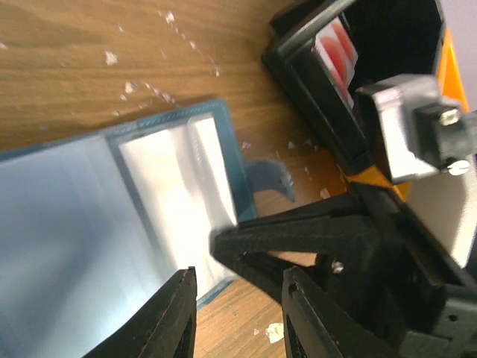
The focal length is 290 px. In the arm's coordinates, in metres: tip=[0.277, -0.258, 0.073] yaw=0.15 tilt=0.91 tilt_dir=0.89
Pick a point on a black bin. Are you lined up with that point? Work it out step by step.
Black bin: at (298, 60)
Spot straight below the gripper: (153, 265)
Gap right in the image ≈ 0.073 m
Gap up in the image ≈ 0.115 m
Image right, in the arm's axes = (cos(yaw), sin(yaw)) = (cos(0.15), sin(0.15)) = (0.989, 0.149)
Image up, in the arm's axes = (-sin(yaw), cos(yaw)) = (-0.149, 0.989)
Move = gap right × image right + gap up × image up = 0.073 × (0.989, 0.149) + 0.115 × (-0.149, 0.989) = (0.055, 0.125) m
Target = tip + move = (0.277, -0.258) + (0.055, 0.125) = (0.332, -0.133) m
Length of the move = √(0.055² + 0.125²) = 0.137 m
Lined up (within 0.02 m)? 0.137 ≥ 0.02, so no
